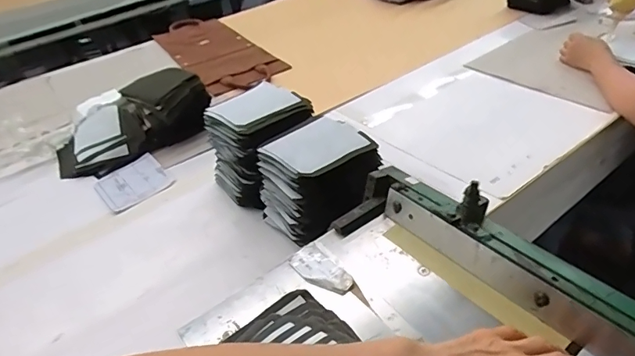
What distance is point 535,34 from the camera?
1139 millimetres

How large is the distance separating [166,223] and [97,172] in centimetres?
23.5

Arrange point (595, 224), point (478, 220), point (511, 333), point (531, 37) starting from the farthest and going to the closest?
point (595, 224)
point (531, 37)
point (478, 220)
point (511, 333)

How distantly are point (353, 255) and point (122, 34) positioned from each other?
203.3cm

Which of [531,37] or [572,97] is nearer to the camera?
[572,97]

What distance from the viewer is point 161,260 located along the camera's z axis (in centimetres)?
73.7

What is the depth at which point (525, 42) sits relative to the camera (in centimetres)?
112.2

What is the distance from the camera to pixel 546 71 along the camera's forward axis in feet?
3.327

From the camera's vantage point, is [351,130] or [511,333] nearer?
[511,333]

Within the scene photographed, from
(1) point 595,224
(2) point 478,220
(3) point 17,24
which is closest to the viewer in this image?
(2) point 478,220

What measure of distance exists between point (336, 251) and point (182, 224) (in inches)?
14.19

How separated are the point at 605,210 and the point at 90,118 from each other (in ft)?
4.656

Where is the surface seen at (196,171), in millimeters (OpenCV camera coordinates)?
(-245, -13, 906)

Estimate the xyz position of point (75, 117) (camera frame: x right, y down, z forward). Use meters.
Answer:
(-0.563, -0.141, 1.038)

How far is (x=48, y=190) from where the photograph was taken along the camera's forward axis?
0.862 m

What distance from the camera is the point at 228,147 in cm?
73.5

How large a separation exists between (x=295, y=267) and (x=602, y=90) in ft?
2.497

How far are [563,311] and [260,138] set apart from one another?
0.459 meters

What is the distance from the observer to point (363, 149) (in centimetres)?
65.3

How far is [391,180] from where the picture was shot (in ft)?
1.830

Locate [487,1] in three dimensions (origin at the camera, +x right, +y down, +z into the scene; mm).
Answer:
(507, -528, 1329)

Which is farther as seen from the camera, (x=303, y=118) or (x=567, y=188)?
(x=567, y=188)

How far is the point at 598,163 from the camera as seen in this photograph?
88.5 cm
